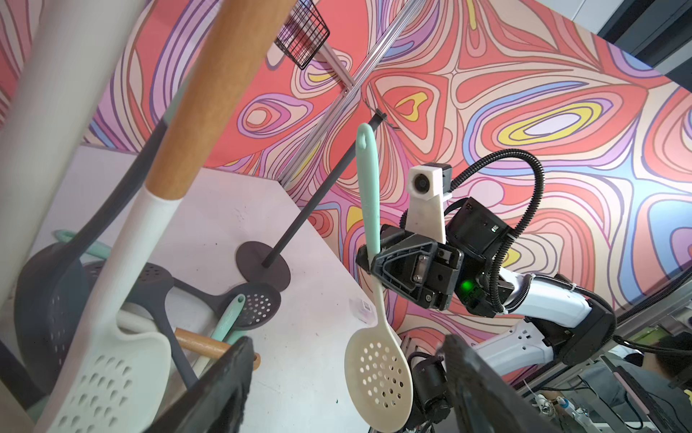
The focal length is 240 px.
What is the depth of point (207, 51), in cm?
8.5
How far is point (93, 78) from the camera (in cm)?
8.6
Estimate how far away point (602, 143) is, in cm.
63.1
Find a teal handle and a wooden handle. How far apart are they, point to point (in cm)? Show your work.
Teal handle: at (366, 146), depth ≈ 18.9 cm
Wooden handle: at (243, 32), depth ≈ 8.2 cm
Gap in the image plane ≈ 5.1 cm
Depth gap = 18.9 - 8.2 = 10.7 cm
Straight-line distance = sqrt(gap in the image plane^2 + depth gap^2) = sqrt(5.1^2 + 10.7^2) = 11.9 cm
